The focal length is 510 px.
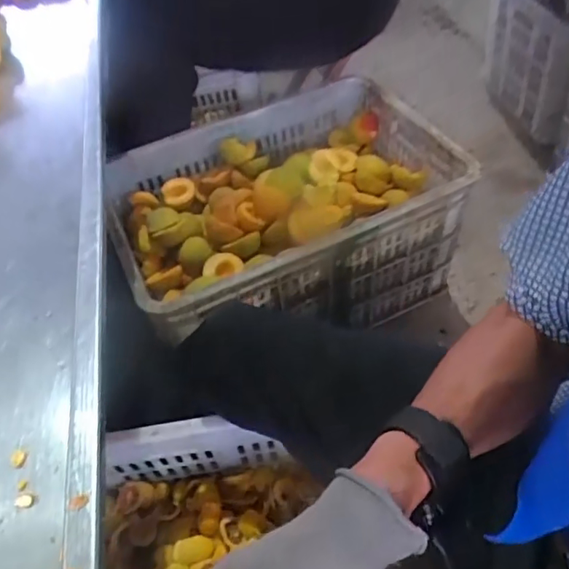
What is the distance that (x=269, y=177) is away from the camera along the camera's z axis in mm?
821

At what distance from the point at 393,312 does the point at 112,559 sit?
58.9cm

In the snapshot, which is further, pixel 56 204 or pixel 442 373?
pixel 56 204

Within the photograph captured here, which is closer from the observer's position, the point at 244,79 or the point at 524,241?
the point at 524,241

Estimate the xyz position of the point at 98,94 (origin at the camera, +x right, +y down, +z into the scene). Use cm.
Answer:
(-24.9, -25.5, 68.7)

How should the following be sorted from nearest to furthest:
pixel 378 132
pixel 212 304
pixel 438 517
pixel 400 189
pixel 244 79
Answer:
1. pixel 438 517
2. pixel 212 304
3. pixel 400 189
4. pixel 378 132
5. pixel 244 79

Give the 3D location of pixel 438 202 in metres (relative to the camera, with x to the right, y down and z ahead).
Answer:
(0.229, -0.122, 0.761)

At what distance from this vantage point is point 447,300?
0.958m

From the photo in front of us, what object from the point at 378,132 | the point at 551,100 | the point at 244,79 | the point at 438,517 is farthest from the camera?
the point at 551,100

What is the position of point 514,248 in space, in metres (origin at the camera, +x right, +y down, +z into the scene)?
(0.163, -0.025, 0.363)

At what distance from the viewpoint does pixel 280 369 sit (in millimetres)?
486

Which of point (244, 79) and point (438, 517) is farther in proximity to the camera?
point (244, 79)

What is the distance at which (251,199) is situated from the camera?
84.8 cm

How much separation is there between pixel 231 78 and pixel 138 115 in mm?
232

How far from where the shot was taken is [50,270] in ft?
1.849

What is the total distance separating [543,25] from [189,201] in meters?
0.864

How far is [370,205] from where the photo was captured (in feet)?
2.652

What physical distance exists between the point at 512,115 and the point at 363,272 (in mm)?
858

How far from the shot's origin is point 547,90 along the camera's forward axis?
45.89 inches

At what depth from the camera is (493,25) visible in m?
1.248

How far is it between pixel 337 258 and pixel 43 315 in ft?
1.309

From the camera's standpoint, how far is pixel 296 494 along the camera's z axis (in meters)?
0.626

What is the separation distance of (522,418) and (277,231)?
0.539 metres
